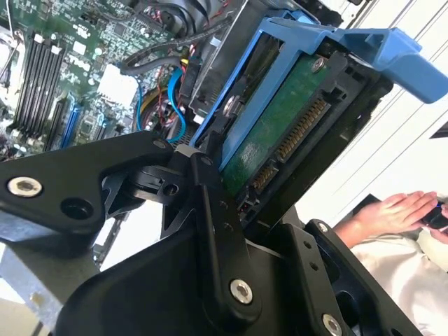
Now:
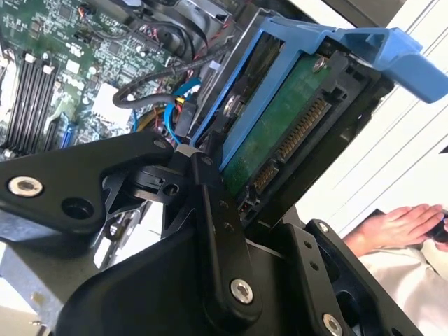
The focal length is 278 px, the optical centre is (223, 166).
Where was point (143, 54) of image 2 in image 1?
[146, 36]
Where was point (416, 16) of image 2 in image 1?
[408, 0]
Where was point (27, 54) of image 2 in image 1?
[36, 35]
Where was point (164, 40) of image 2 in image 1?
[167, 22]
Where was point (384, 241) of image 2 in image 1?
[380, 227]
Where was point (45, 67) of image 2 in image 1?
[53, 47]
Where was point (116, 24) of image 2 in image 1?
[121, 6]
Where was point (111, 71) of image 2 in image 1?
[116, 52]
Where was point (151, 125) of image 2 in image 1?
[154, 103]
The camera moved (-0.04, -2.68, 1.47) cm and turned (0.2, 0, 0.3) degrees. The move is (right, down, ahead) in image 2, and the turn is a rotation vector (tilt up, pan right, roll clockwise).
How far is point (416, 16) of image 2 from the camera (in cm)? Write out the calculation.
In image 1: (408, 0)
Lens distortion: small
Corrected for the turn = (408, 0) rotated by (-0.2, 0, -0.3) degrees = (407, 0)
Shift in y = 0 − 16 = -16 px
Pixels from centre = 0 − 166 = -166 px
Depth = (focal length × move down − pixels from centre × move ahead) ÷ shift = (278 × (-2.68) − (-166) × 1.47) ÷ (-16) = (-745.04 − (-244.02)) ÷ (-16) = -501.02 ÷ (-16) = 31.3 cm
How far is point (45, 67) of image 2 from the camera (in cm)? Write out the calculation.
In image 1: (53, 47)
Lens distortion: small
Corrected for the turn = (53, 47) rotated by (-0.2, 0, -0.3) degrees = (53, 49)
Shift in y = 49 − 67 = -18 px
Pixels from centre = 49 − 166 = -117 px
Depth = (focal length × move down − pixels from centre × move ahead) ÷ shift = (278 × (-2.68) − (-117) × 1.47) ÷ (-18) = (-745.04 − (-171.99)) ÷ (-18) = -573.05 ÷ (-18) = 31.8 cm
